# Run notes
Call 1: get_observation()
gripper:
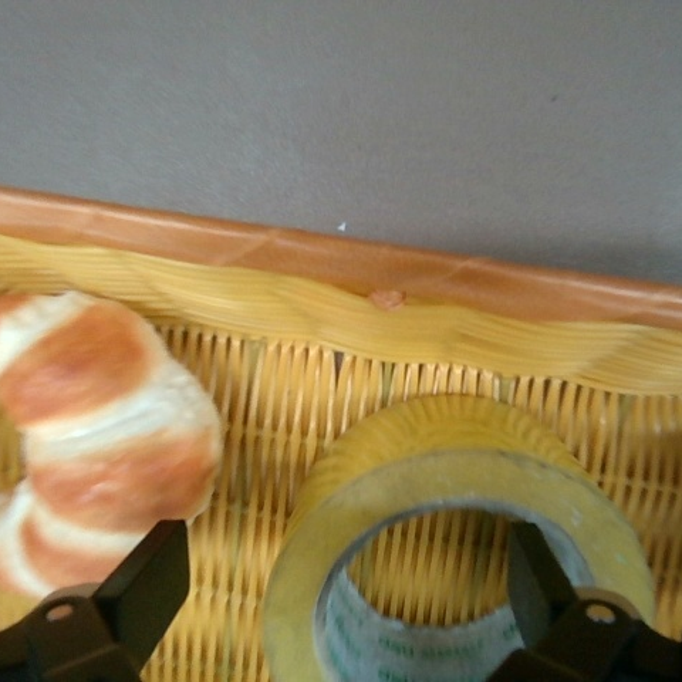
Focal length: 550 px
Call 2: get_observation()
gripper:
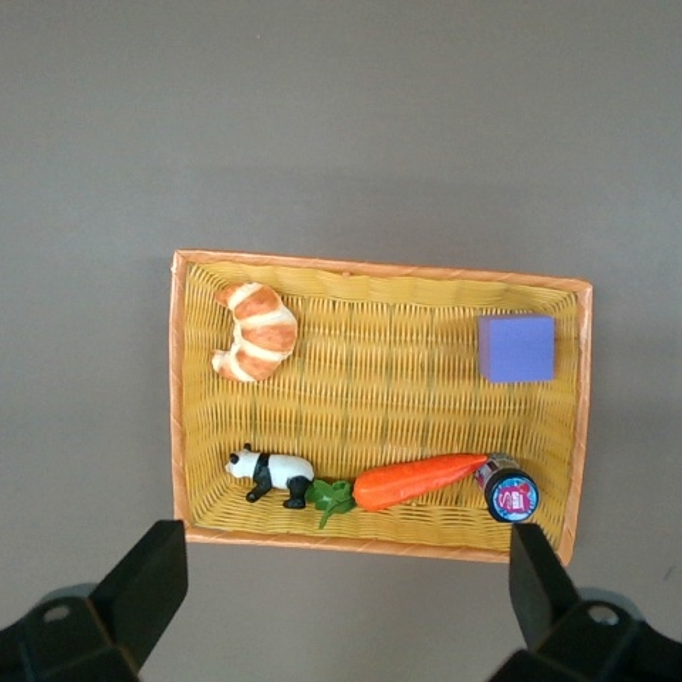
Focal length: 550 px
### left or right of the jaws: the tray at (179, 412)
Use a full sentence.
In this image, the tray at (179, 412) sits on the gripper's left.

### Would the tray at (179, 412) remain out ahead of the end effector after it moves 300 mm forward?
yes

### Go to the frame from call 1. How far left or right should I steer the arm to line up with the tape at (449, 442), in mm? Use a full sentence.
The left/right gap between the gripper fingers and the tape at (449, 442) measures 29 mm right.

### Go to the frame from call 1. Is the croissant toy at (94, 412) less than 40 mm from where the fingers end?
no

